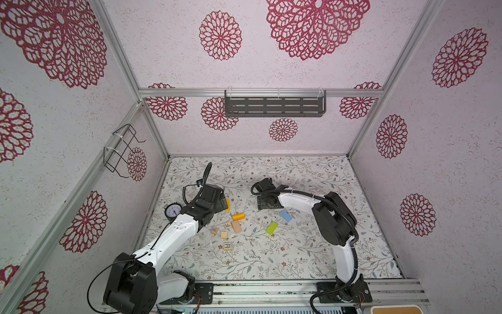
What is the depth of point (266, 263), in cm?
83.0
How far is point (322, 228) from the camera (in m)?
0.567
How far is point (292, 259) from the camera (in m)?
0.842
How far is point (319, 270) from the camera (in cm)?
81.2
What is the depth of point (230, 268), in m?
0.820
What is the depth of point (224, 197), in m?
0.805
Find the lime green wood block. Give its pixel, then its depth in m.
(270, 230), 0.920 m
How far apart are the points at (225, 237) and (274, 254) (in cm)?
23.5
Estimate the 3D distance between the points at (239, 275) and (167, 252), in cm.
42.4
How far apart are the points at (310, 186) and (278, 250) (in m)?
0.409
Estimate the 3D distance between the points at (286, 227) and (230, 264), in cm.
30.5
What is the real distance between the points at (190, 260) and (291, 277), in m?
0.432
